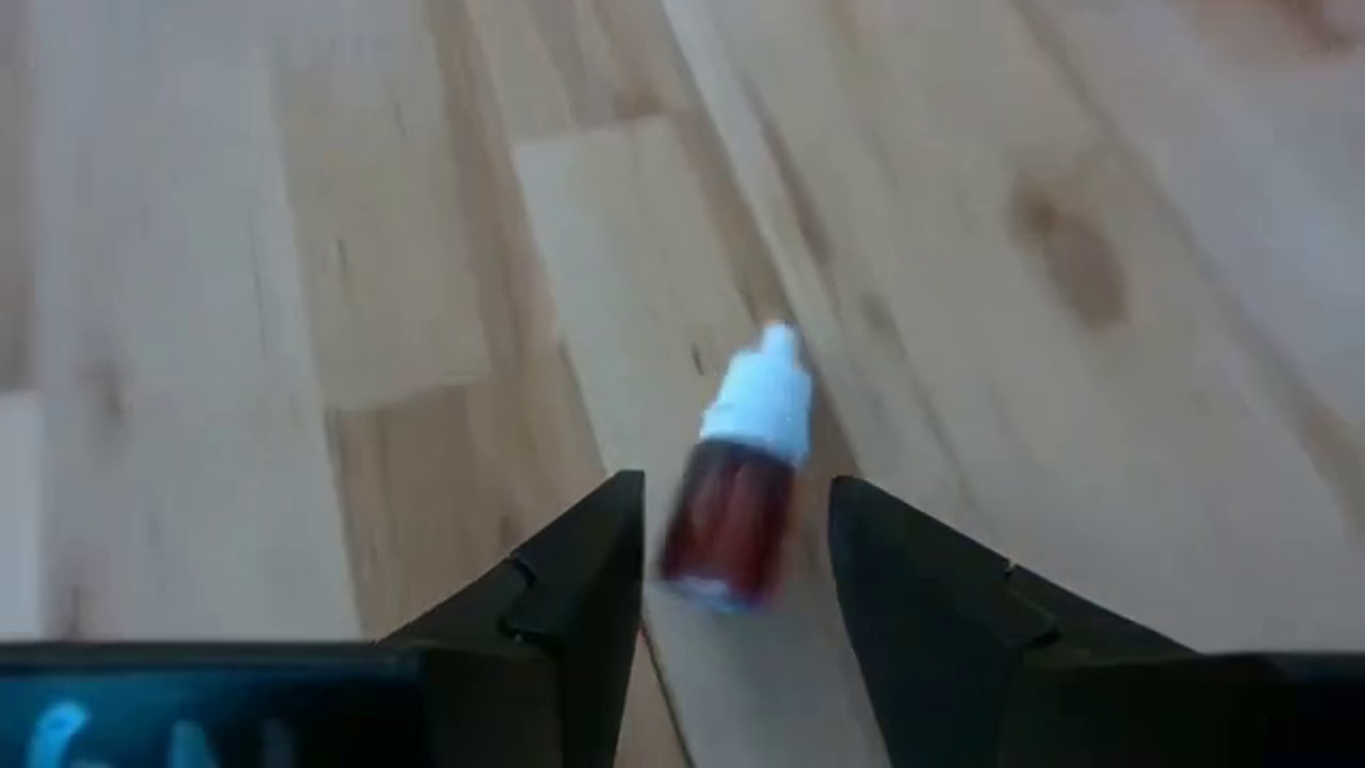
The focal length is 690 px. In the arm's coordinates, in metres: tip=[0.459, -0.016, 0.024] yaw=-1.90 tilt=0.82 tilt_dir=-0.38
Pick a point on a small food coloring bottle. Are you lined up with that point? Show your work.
Small food coloring bottle: pixel (732, 502)
Spot straight below the gripper: (751, 511)
Error right in the image ≈ -0.004 m
Error up in the image ≈ 0.000 m
Image right, in the arm's axes = (cos(yaw), sin(yaw)) = (cos(-1.90), sin(-1.90)) = (-0.323, -0.946)
Image up, in the arm's axes = (-sin(yaw), cos(yaw)) = (0.946, -0.323)
Move = error right × image right + error up × image up = -0.004 × (-0.323, -0.946) + 0.000 × (0.946, -0.323) = (0.001, 0.004) m
Goal = tip + move = (0.459, -0.016) + (0.001, 0.004) = (0.460, -0.012) m
Length of the move = √(0.001² + 0.004²) = 0.004 m
Lined up (within 0.02 m)? 0.004 < 0.02, so yes
